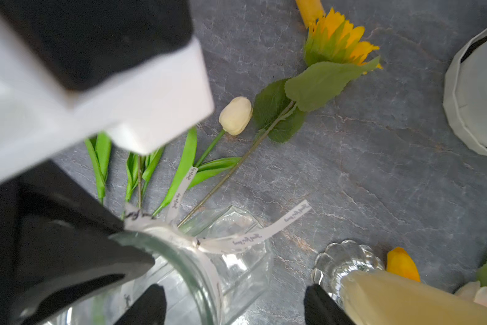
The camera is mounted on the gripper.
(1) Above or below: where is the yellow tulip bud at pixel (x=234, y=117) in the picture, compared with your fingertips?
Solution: above
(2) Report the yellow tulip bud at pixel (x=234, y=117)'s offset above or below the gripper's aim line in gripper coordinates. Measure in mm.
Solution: up 38
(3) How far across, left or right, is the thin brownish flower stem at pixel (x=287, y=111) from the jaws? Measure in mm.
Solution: right 67
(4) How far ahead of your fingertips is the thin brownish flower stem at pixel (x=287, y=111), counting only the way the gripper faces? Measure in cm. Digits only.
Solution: 20.7
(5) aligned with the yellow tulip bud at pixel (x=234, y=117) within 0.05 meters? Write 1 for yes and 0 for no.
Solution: 1
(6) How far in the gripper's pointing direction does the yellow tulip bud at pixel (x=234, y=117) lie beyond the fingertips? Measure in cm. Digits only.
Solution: 19.4
